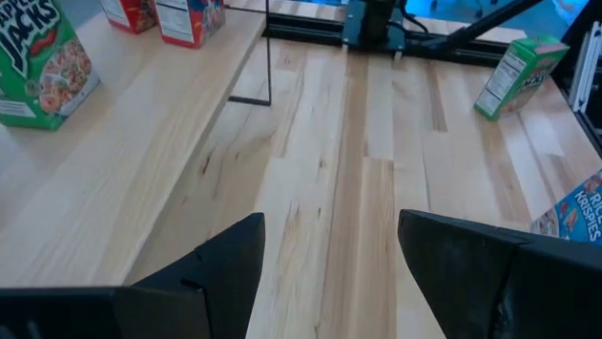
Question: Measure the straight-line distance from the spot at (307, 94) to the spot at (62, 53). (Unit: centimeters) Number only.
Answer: 35.9

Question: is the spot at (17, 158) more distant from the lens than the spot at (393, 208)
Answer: nope

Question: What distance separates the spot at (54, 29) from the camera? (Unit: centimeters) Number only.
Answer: 23.6

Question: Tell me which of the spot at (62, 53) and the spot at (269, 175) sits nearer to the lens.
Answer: spot at (62, 53)

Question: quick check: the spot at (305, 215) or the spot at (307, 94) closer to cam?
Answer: spot at (305, 215)

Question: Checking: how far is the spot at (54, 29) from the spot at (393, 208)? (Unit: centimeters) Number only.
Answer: 38.1

